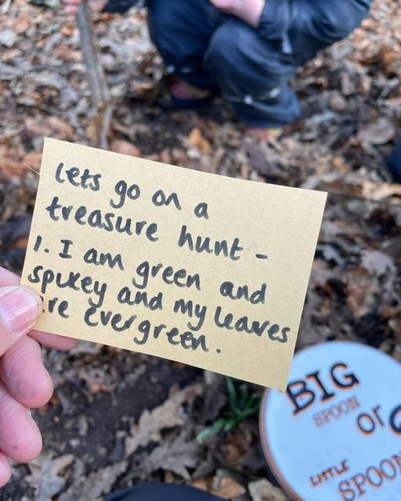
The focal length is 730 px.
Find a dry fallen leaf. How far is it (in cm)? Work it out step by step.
Position in the image: (160, 419)
Opposite edges: (125, 449), (200, 384)
Size in pixels = sqrt((200 - 125)^2 + (449 - 384)^2) = 99 px
Physical size: about 9.5 cm
Distance from the camera = focal length * physical size / size in pixels = 730 * 9.5 / 99 = 70.1 cm
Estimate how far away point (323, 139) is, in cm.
91.6
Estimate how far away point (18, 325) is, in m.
0.514
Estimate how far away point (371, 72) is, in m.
1.005
